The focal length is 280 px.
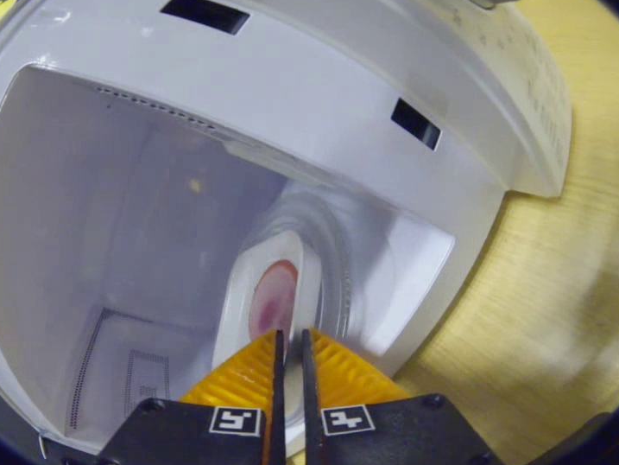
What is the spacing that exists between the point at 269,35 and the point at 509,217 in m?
0.160

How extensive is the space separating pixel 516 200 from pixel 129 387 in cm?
38.4

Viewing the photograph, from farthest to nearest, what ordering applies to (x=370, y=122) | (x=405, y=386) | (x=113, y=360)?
(x=113, y=360), (x=405, y=386), (x=370, y=122)

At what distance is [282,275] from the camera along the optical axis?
0.177 metres

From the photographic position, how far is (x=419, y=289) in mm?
128

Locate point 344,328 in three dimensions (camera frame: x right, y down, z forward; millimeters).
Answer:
(21, 64, 156)

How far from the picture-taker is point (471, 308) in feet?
0.459

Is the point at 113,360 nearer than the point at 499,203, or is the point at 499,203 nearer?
the point at 499,203

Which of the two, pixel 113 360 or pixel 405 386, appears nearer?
pixel 405 386

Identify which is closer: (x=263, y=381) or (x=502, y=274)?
(x=263, y=381)

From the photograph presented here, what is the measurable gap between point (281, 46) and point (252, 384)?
0.414 ft

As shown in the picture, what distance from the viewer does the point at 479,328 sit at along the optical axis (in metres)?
0.129

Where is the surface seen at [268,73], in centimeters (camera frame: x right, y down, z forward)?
(-1.0, -4.8, 6.3)

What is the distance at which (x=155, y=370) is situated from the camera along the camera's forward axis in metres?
0.256

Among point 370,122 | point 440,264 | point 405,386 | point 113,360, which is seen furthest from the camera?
point 113,360

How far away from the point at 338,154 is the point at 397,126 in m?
0.025

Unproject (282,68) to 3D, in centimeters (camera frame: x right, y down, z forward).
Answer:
(-0.6, -5.0, 6.3)

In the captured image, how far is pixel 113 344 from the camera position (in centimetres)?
24.8

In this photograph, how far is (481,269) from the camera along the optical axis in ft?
0.474

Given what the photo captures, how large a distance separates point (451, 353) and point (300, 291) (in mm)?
103

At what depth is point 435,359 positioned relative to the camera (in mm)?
144

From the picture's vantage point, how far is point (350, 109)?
7.6cm
